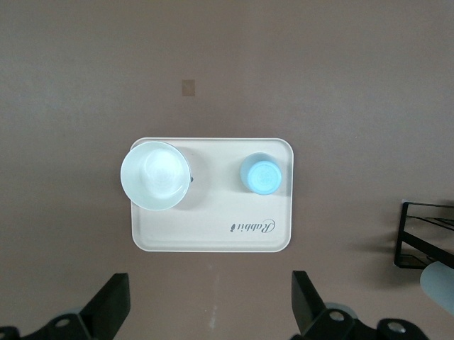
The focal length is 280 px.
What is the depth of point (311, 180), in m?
0.530
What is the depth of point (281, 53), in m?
0.502
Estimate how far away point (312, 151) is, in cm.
52.3
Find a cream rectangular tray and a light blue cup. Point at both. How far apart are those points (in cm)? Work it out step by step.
Cream rectangular tray: at (220, 216), depth ≈ 53.6 cm
Light blue cup: at (260, 173), depth ≈ 43.5 cm
Gap in the image plane ≈ 10.7 cm
Depth gap = 53.6 − 43.5 = 10.1 cm
Total distance = √(gap in the image plane² + depth gap²) = √(10.7² + 10.1²) = 14.7 cm
